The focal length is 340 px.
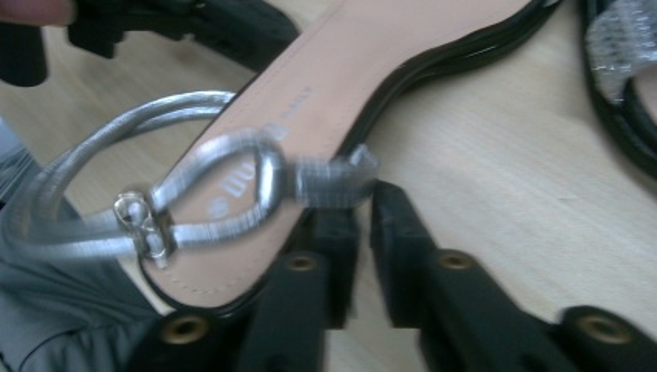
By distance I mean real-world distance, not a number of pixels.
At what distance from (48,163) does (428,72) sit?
8.29 inches

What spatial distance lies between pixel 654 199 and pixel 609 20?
6.3cm

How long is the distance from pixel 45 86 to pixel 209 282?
0.208 m

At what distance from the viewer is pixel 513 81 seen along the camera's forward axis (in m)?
0.141

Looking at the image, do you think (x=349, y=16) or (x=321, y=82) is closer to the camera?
(x=321, y=82)

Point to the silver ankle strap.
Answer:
(192, 192)

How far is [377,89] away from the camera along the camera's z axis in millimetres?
109

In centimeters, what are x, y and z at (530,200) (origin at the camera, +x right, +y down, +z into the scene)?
(7.7, 0.6, 12.7)

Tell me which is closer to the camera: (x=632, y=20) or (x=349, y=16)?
(x=632, y=20)

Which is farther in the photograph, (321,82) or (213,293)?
(321,82)

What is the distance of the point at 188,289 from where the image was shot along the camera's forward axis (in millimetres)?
92

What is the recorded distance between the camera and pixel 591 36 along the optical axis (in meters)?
0.119

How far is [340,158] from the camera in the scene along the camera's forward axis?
3.73 inches

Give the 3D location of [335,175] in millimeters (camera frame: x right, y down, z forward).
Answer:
(2, -3, 88)

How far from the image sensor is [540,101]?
0.136m

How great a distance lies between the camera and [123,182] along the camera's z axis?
176 millimetres

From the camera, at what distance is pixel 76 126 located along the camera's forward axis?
195 mm

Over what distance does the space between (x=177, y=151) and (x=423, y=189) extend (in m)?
0.124
